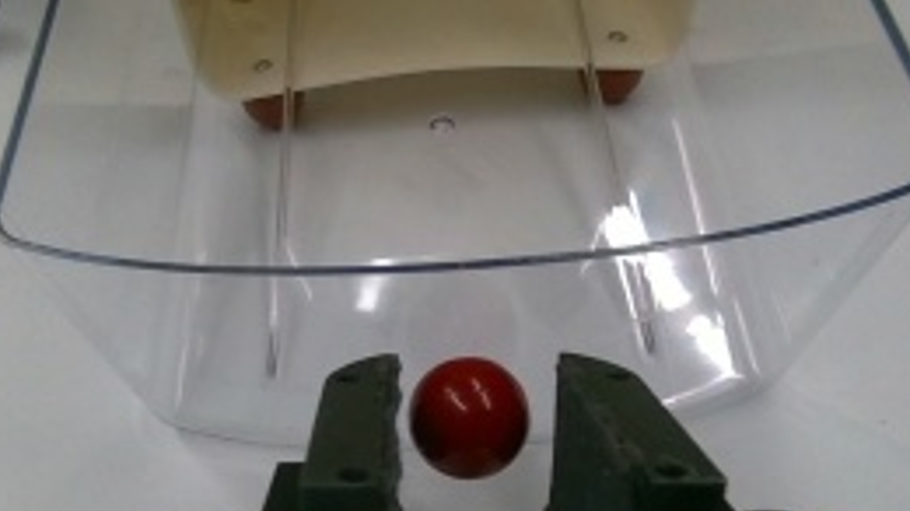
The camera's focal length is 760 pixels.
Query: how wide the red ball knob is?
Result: 0.014 metres
